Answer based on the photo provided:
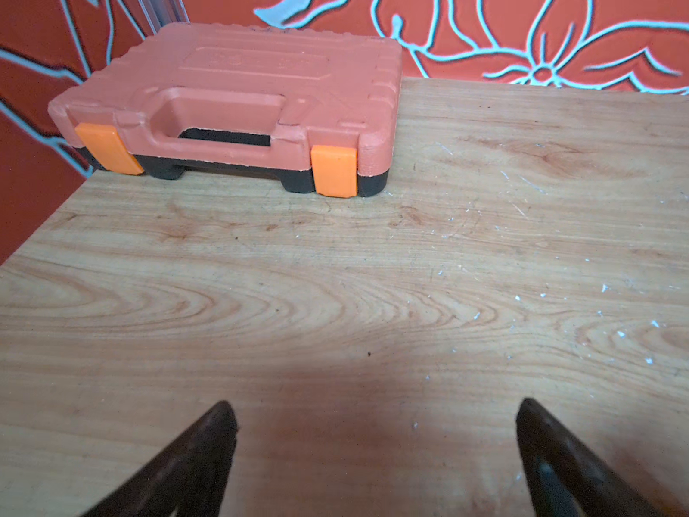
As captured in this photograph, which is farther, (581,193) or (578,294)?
(581,193)

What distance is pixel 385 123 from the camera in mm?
214

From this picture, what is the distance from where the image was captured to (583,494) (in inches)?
2.32

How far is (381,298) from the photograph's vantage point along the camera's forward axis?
194 millimetres

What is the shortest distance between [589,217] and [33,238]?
0.441 m

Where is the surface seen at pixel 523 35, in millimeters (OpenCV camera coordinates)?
(231, -270, 345)

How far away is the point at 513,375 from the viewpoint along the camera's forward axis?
0.525 ft

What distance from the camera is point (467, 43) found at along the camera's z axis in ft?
1.196

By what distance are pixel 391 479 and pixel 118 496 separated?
116 millimetres

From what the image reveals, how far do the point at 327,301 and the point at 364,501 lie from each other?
0.329 ft

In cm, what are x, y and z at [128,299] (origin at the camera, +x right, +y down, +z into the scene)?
(-14.1, 2.5, 20.7)

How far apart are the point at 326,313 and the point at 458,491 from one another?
0.111m

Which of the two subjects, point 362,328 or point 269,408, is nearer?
point 269,408

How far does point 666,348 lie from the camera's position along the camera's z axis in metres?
0.161

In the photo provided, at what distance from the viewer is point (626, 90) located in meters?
0.364

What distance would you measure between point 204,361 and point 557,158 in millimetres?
342

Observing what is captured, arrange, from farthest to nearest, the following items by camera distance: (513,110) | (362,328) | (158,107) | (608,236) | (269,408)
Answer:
1. (513,110)
2. (158,107)
3. (608,236)
4. (362,328)
5. (269,408)

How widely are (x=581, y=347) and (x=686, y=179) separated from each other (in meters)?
0.230

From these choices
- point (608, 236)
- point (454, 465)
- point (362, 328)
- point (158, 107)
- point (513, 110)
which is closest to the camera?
point (454, 465)

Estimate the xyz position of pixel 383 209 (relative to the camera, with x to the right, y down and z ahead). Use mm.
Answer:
(34, -39, 241)

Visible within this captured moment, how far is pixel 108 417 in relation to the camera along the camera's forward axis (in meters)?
0.167

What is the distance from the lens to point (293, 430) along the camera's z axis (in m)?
0.155
